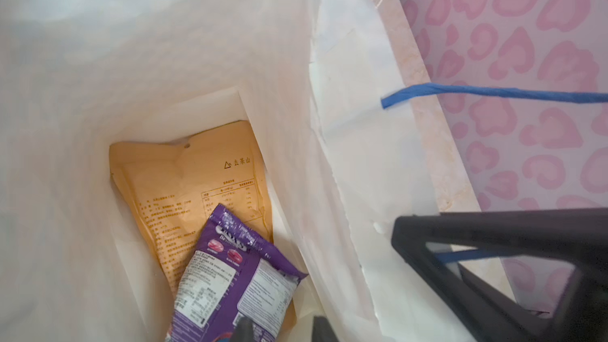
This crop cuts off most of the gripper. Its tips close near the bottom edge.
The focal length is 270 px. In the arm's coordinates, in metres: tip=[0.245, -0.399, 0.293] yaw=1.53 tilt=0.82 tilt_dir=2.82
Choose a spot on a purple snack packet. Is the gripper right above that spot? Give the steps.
Purple snack packet: pixel (231, 284)
Where the gripper would land: (223, 294)
Gap right in the image ≈ 0.008 m
Gap up in the image ≈ 0.009 m
Image right, in the arm's axes = (cos(yaw), sin(yaw)) = (cos(1.53), sin(1.53)) = (0.041, 0.999)
Image up, in the arm's axes = (-sin(yaw), cos(yaw)) = (-0.999, 0.041)
Move = gap right * image right + gap up * image up = 0.008 * (0.041, 0.999) + 0.009 * (-0.999, 0.041) = (-0.009, 0.008) m
Goal = tip + move = (0.245, -0.399) + (-0.009, 0.008) = (0.236, -0.391) m
Distance to move = sqrt((-0.009)^2 + 0.008^2) = 0.012 m
Lined up (within 0.02 m)? 0.012 < 0.02, so yes
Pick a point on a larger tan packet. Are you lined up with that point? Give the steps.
Larger tan packet: pixel (188, 187)
Where the gripper would land: (223, 294)
Gap right in the image ≈ -0.044 m
Gap up in the image ≈ 0.110 m
Image right, in the arm's axes = (cos(yaw), sin(yaw)) = (cos(1.53), sin(1.53)) = (0.041, 0.999)
Image up, in the arm's axes = (-sin(yaw), cos(yaw)) = (-0.999, 0.041)
Move = gap right * image right + gap up * image up = -0.044 * (0.041, 0.999) + 0.110 * (-0.999, 0.041) = (-0.112, -0.039) m
Goal = tip + move = (0.245, -0.399) + (-0.112, -0.039) = (0.133, -0.438) m
Distance to move = sqrt((-0.112)^2 + (-0.039)^2) = 0.119 m
Lined up (within 0.02 m)? 0.119 >= 0.02, so no
